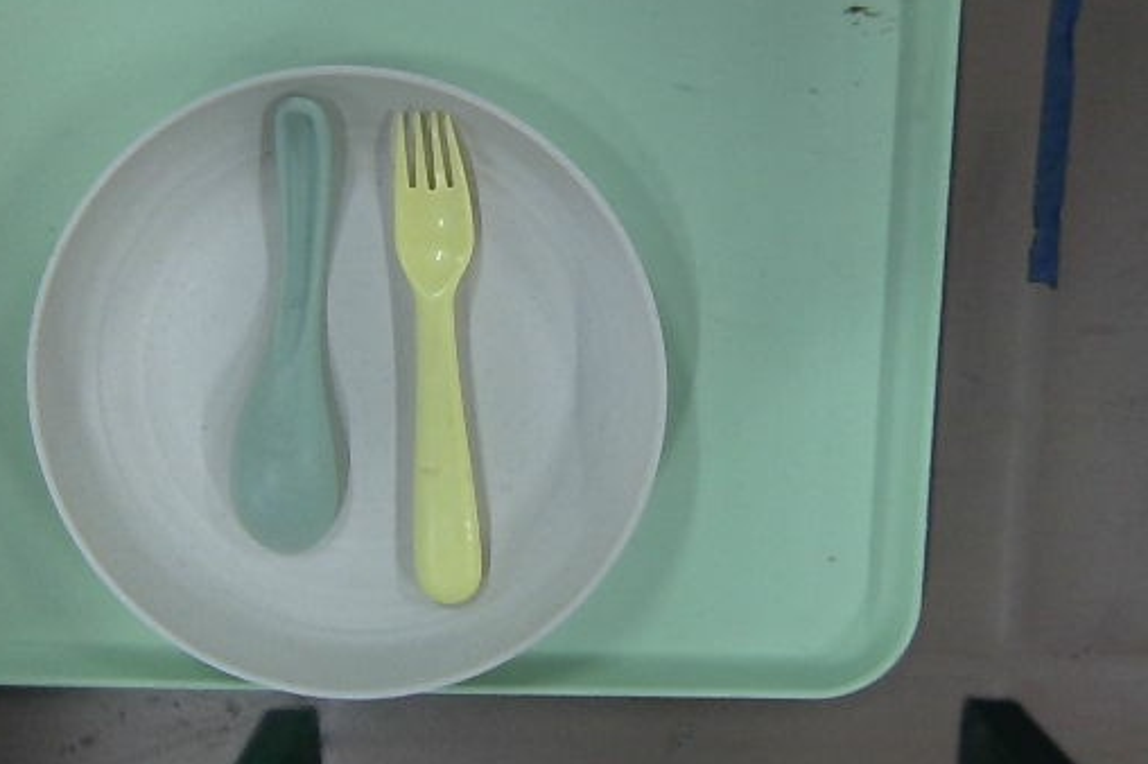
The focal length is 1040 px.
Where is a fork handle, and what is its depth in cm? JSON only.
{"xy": [444, 509], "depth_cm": 29.9}
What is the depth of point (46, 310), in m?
0.28
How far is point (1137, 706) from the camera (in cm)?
31.9
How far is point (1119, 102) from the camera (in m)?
0.29
